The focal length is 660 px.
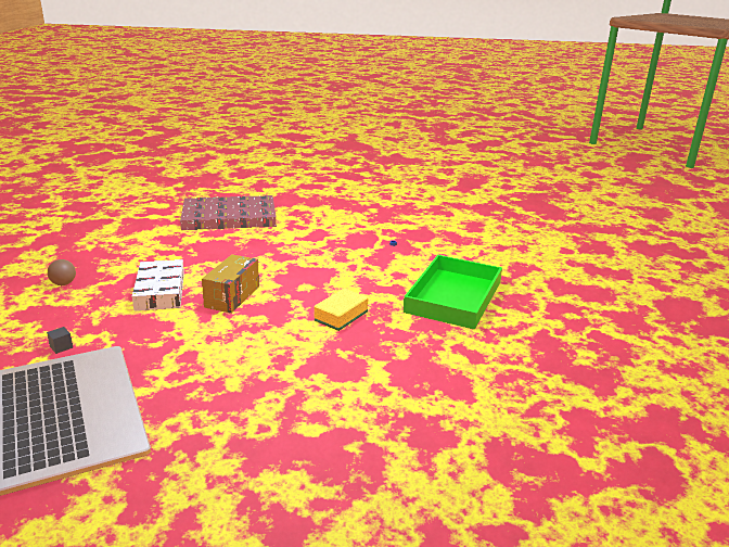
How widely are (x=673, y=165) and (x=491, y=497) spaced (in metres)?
1.849

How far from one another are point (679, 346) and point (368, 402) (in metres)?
0.632

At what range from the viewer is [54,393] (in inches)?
41.91

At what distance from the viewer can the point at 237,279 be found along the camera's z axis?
1332 mm

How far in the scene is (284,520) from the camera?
863 millimetres

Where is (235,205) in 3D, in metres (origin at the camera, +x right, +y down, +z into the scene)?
(-0.352, -0.185, 1.801)

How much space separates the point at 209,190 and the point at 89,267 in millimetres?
561

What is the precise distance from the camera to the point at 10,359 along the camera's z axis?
1.166m

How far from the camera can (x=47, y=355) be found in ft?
3.878

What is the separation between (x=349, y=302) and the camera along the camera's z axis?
4.333 ft

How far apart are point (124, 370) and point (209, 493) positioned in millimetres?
331

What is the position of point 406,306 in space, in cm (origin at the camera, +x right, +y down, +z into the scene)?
(8.5, 6.8, 135.1)

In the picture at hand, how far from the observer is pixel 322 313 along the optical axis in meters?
1.295

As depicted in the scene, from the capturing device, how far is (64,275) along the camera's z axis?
4.558 feet

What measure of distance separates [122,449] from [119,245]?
2.531 ft

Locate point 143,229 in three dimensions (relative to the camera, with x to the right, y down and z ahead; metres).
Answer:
(-0.572, -0.114, 1.703)

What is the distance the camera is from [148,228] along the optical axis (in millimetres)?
1710

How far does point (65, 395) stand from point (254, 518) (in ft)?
1.344
